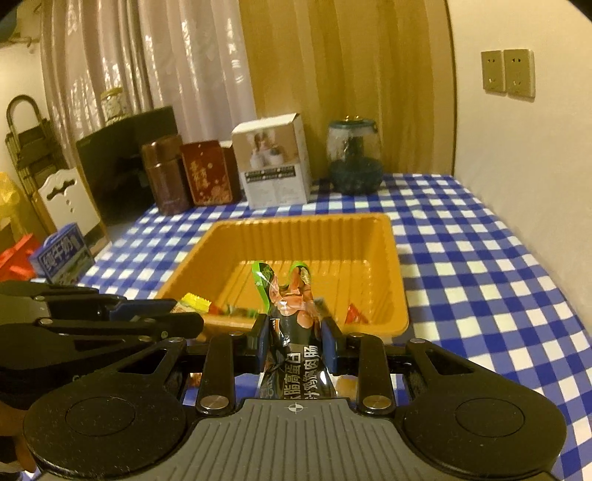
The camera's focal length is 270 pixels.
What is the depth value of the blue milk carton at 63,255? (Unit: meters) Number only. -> 0.714
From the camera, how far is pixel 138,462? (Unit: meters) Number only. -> 0.034
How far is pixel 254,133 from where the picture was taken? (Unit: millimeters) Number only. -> 510
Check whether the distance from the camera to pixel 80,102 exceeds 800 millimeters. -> Yes.
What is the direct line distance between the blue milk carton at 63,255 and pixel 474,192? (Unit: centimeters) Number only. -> 125.5
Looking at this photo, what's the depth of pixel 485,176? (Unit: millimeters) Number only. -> 482
